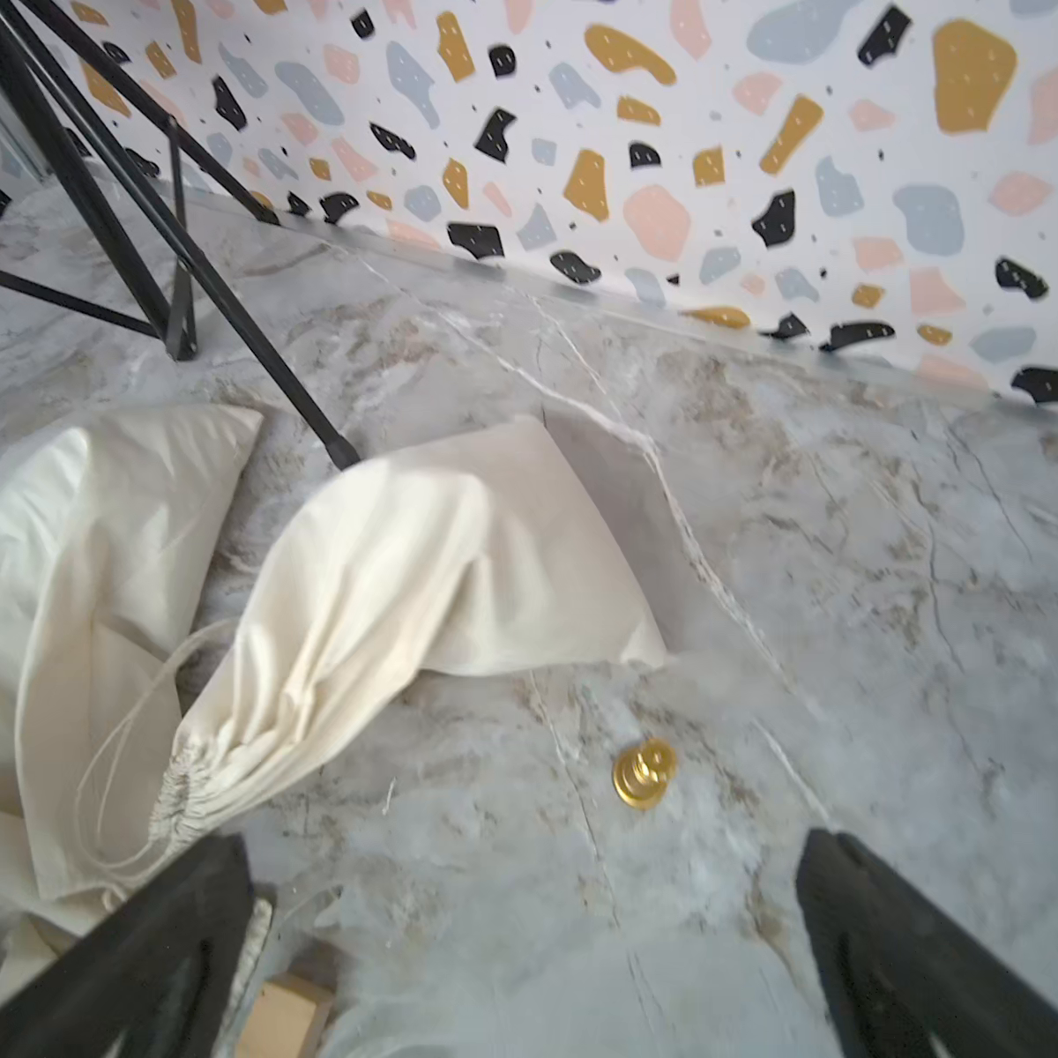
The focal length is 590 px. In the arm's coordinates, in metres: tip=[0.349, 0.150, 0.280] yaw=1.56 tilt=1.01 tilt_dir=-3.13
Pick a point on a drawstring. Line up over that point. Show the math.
Drawstring: at (204, 633)
Where the gripper would land: (554, 898)
Gap right in the picture: about -0.227 m
Gap up in the picture: about 0.139 m
Picture right, in the arm's axes = (cos(yaw), sin(yaw)) = (cos(1.56), sin(1.56)) = (0.011, 1.000)
Picture up, in the arm's axes = (-sin(yaw), cos(yaw)) = (-1.000, 0.011)
Move = gap right * picture right + gap up * picture up = -0.227 * (0.011, 1.000) + 0.139 * (-1.000, 0.011) = (-0.141, -0.225) m
Target = tip + move = (0.349, 0.150) + (-0.141, -0.225) = (0.208, -0.075) m
Length of the move = sqrt((-0.141)^2 + (-0.225)^2) = 0.266 m
Already lined up (within 0.02 m)? 0.266 >= 0.02, so no
